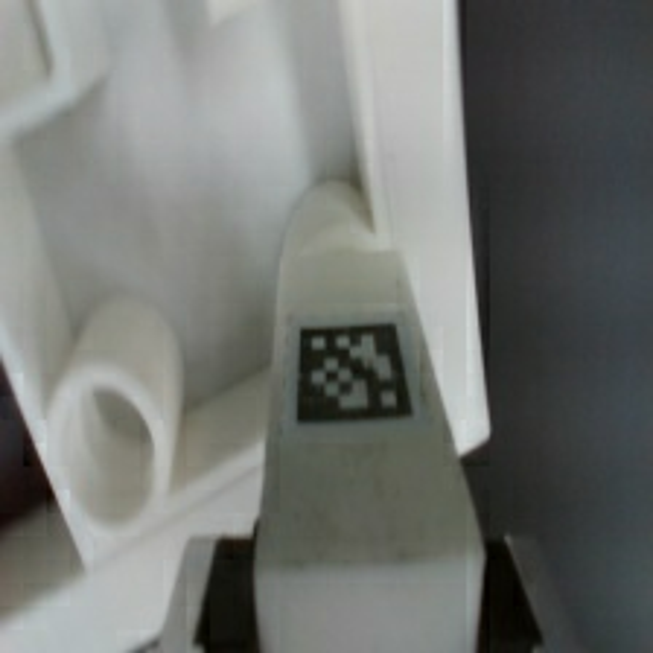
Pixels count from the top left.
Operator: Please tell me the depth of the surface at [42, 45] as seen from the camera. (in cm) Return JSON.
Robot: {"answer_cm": 11.4}
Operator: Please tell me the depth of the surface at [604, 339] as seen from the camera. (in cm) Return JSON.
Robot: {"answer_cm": 17.5}
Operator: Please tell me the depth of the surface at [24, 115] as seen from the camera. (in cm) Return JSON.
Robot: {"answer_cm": 11.1}
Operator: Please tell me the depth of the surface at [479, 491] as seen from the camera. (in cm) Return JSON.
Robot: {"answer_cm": 18.5}
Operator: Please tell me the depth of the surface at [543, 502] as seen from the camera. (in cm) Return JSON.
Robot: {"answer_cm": 19.0}
